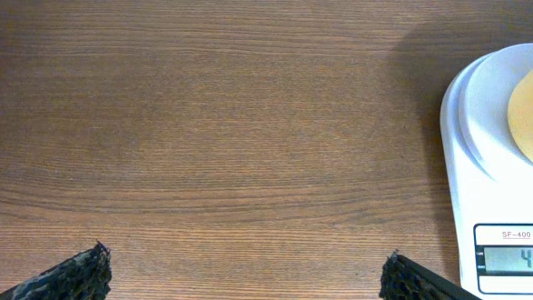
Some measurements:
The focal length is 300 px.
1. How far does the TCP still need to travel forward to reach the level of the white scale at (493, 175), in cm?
14.2 cm
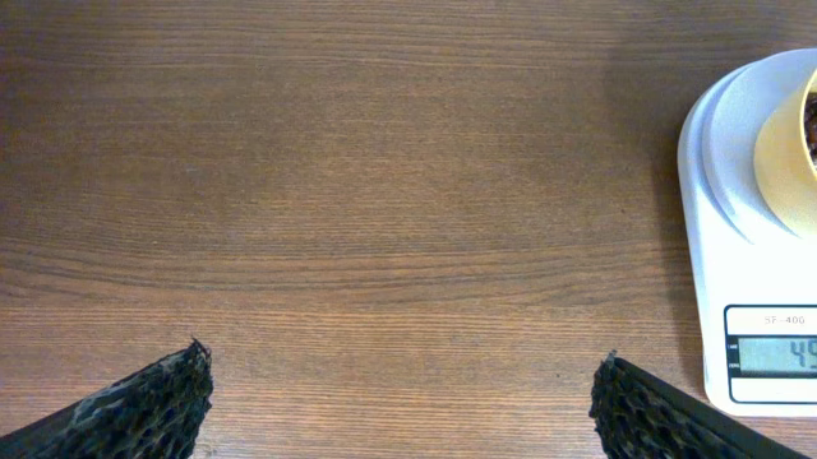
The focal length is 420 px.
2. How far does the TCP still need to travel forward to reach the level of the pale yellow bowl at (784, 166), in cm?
14.1 cm
